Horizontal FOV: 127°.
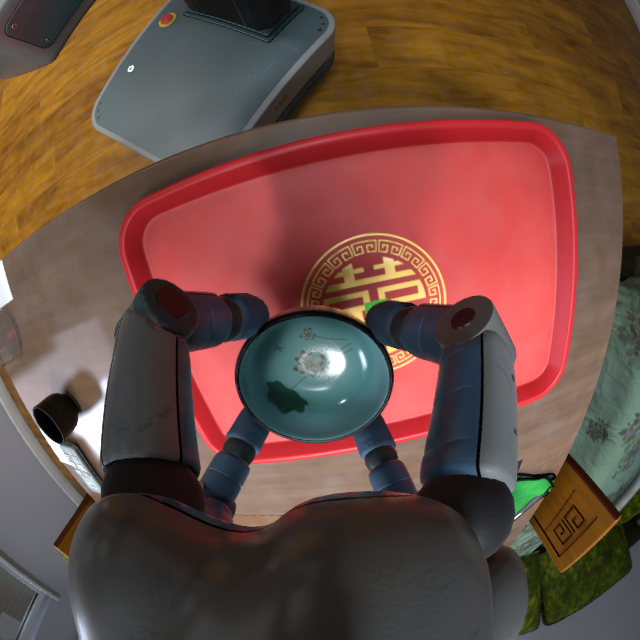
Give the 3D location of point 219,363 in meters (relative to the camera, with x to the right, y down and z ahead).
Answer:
(-0.090, 0.039, 0.245)

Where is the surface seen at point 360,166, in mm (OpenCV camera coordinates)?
(29, -109, 184)

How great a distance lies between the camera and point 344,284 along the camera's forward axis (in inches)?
8.53

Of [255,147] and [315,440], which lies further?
[255,147]

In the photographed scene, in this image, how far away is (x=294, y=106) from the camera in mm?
574

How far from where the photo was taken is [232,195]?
0.193 meters

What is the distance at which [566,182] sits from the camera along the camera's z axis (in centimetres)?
16.3

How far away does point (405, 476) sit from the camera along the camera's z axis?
12.9 centimetres

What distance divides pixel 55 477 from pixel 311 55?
9.413 ft

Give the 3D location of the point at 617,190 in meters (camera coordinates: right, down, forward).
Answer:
(0.325, -0.142, 0.170)

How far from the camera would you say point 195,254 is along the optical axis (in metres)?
0.209

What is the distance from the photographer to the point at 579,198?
0.593 ft

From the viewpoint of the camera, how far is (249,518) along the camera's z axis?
349mm

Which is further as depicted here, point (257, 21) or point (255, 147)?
point (257, 21)

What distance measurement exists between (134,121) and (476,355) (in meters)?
0.758

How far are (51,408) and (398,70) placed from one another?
1.075 meters

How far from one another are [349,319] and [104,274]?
0.238 metres

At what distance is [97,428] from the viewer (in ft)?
0.969

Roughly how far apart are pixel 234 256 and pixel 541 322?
0.288 meters

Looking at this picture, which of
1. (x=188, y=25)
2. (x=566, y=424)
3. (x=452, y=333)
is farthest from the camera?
(x=188, y=25)

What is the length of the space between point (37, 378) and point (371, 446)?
1.509 feet

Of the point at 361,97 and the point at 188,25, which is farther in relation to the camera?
the point at 361,97

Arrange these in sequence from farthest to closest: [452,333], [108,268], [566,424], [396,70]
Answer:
[396,70] > [566,424] > [108,268] > [452,333]
